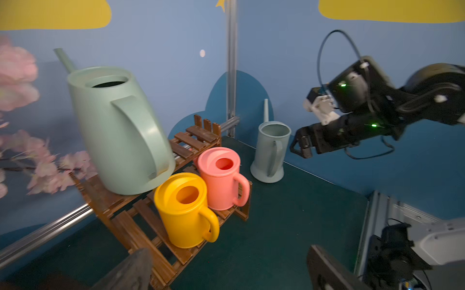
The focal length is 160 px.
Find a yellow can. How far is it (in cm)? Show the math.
Location: (191, 224)
Endpoints: (173, 174), (197, 244)
Size in the image = √((197 − 173)² + (244 − 174)²) = 74 px
Physical size ≈ 14.0 cm
Depth = focal length × physical size ÷ size in the image = 160 × 14.0 ÷ 74 = 30.3 cm
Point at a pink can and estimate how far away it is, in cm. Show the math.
Location: (218, 162)
Endpoints: (214, 147), (232, 206)
Size in the image = √((232 − 214)² + (206 − 147)²) = 62 px
Physical size ≈ 13.6 cm
Depth = focal length × physical size ÷ size in the image = 160 × 13.6 ÷ 62 = 35.1 cm
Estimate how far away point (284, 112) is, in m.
0.687
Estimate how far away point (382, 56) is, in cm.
44.6
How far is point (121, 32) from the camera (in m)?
0.410
